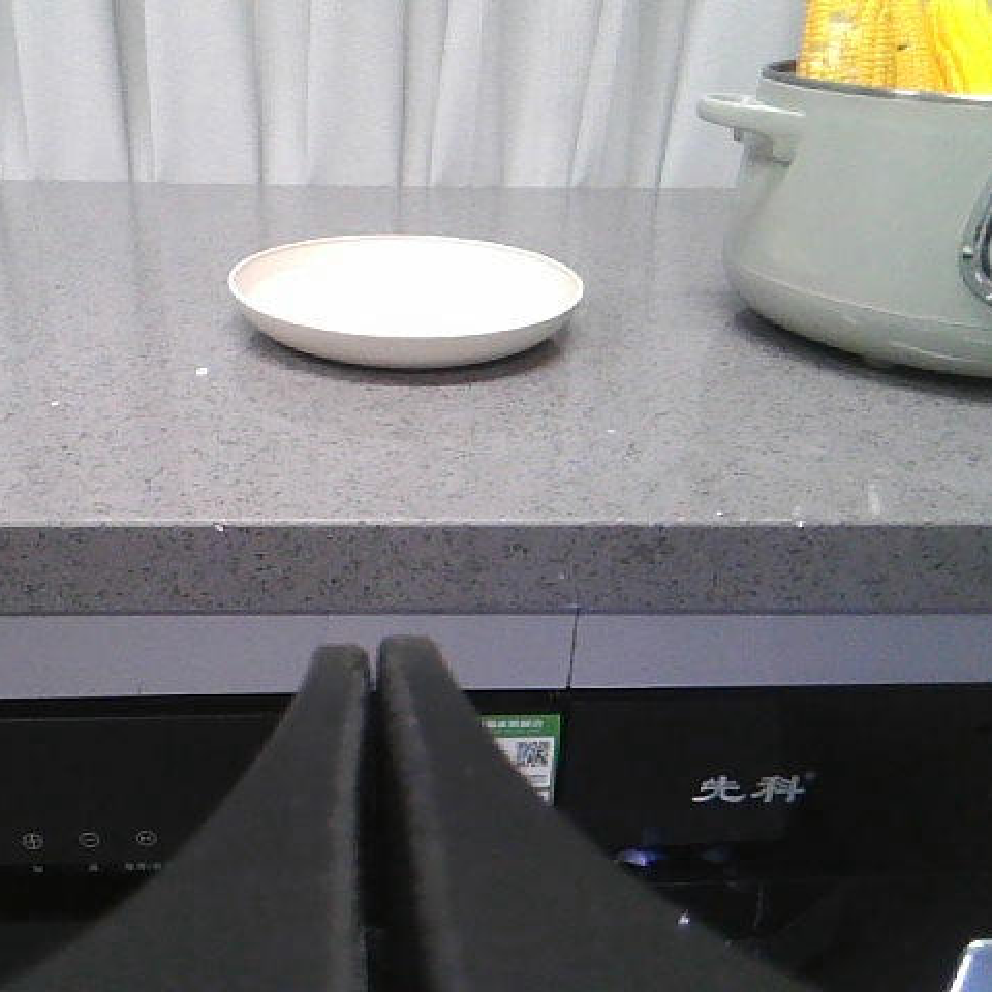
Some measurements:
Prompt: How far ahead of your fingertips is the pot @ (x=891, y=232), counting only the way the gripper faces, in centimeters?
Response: 37.5 centimeters

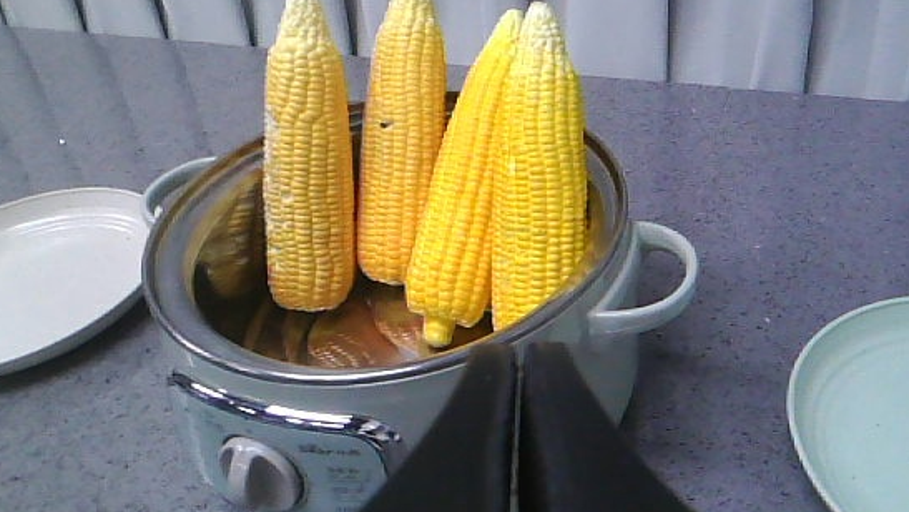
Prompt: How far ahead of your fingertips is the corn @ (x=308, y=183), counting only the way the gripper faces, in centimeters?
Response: 31.2 centimeters

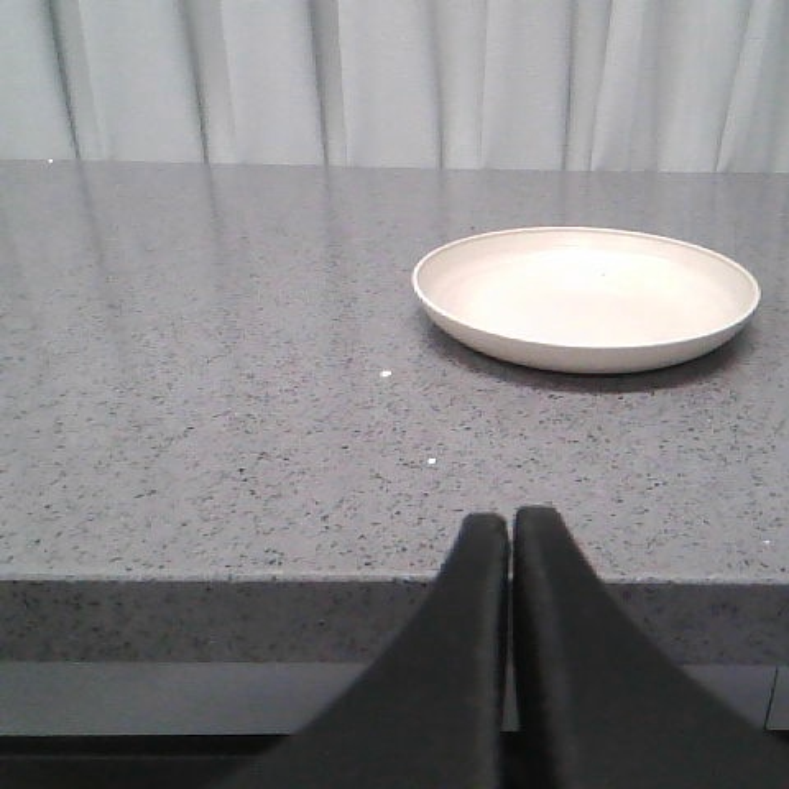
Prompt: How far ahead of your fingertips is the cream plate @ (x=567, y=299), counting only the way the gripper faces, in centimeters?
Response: 37.1 centimeters

